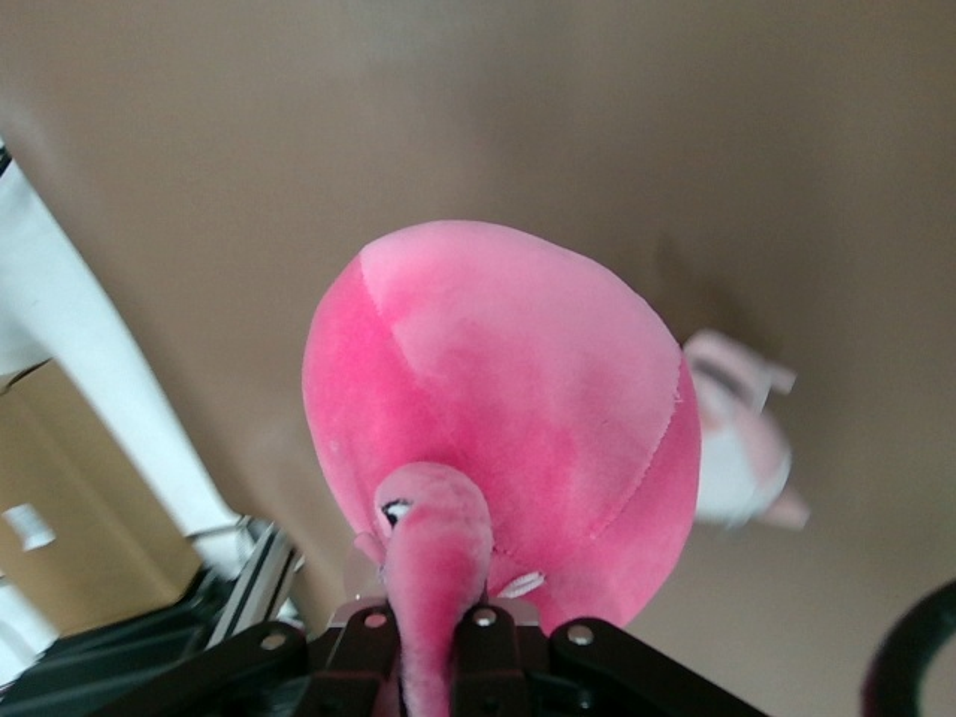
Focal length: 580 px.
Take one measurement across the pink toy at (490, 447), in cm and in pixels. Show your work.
Real size ≈ 12.3 cm
Edge pixels: (338, 502), (689, 376)
Size in pixels = sqrt((689 - 338)^2 + (502 - 376)^2) = 373 px
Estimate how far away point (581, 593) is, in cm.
17.1
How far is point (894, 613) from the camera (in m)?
0.732
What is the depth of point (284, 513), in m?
0.655
